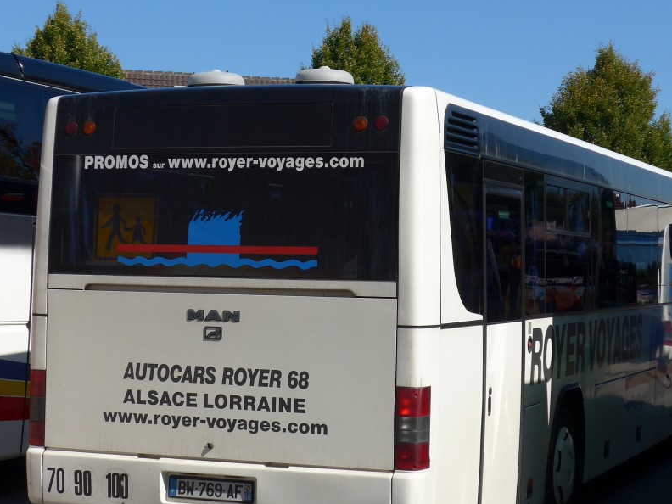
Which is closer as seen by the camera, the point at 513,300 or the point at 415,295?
the point at 415,295

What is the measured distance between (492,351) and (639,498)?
4.27m

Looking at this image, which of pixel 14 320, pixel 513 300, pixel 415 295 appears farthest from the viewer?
pixel 14 320

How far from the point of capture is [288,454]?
7.25m

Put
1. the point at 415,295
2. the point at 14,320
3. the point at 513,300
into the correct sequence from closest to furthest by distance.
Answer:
the point at 415,295 → the point at 513,300 → the point at 14,320

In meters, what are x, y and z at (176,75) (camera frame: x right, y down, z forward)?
(-6.19, -6.85, 48.61)

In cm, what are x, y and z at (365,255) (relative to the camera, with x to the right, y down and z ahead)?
(17, 2, 716)

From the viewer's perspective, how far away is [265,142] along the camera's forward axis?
746cm

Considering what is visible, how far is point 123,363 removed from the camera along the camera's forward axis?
769 centimetres

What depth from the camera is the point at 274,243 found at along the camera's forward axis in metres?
7.39

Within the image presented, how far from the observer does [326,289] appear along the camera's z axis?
23.7ft

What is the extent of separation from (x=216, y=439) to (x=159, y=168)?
169 cm

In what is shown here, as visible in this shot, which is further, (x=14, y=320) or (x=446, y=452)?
(x=14, y=320)

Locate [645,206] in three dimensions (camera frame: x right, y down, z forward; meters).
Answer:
(2.95, -0.43, 11.89)

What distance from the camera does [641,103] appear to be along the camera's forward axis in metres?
47.1

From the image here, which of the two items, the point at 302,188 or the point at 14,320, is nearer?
the point at 302,188

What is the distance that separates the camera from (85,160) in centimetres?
792

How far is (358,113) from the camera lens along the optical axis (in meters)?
7.25

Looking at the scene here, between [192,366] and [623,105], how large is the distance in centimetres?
4170

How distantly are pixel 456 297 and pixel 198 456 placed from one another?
5.89ft

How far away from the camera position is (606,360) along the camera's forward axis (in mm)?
10530

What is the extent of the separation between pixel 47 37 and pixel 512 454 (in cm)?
2805

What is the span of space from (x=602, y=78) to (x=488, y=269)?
4082 cm
